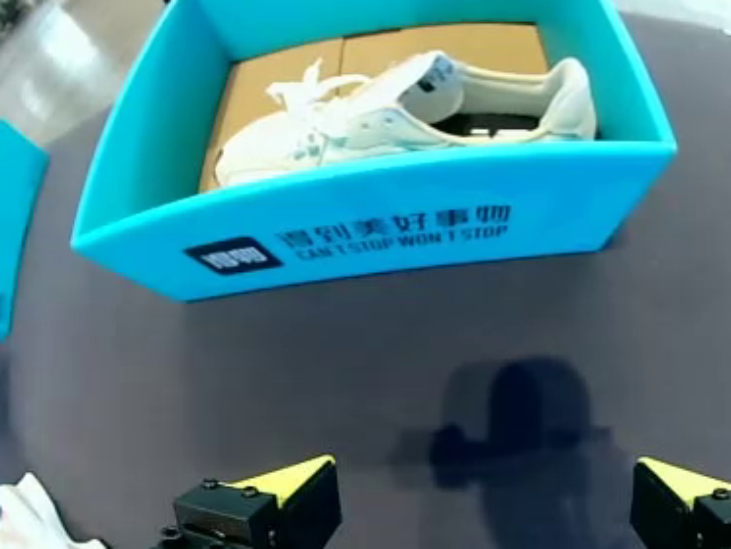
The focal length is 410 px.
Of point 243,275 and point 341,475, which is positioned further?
point 243,275

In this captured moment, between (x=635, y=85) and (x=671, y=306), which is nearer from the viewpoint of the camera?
(x=635, y=85)

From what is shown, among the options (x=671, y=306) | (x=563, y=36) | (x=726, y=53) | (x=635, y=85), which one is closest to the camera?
(x=635, y=85)

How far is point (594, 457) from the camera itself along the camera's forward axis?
239 millimetres

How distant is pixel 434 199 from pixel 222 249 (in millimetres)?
140

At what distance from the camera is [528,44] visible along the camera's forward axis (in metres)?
0.360

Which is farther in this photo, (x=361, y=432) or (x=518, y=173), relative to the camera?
(x=361, y=432)

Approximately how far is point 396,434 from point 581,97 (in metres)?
0.253

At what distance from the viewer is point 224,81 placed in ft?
1.418

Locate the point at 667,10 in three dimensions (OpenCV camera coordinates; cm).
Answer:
(132.8, -139.4, 132.8)

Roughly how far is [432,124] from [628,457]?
292 mm

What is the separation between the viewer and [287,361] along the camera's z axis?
318 mm

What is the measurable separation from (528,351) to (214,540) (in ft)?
0.847

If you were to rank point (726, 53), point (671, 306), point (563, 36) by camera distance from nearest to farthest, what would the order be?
point (671, 306), point (563, 36), point (726, 53)

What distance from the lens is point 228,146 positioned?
32.1 cm

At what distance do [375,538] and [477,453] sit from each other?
0.334 ft

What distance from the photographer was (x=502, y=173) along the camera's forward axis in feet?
0.618

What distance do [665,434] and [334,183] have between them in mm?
285

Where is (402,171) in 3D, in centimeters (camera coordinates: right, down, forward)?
(1.6, -4.8, 18.8)

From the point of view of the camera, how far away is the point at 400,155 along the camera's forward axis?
18.6cm

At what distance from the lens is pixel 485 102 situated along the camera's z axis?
0.274 metres

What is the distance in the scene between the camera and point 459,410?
0.275m

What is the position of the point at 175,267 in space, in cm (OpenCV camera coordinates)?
(-14.2, -0.8, 28.3)
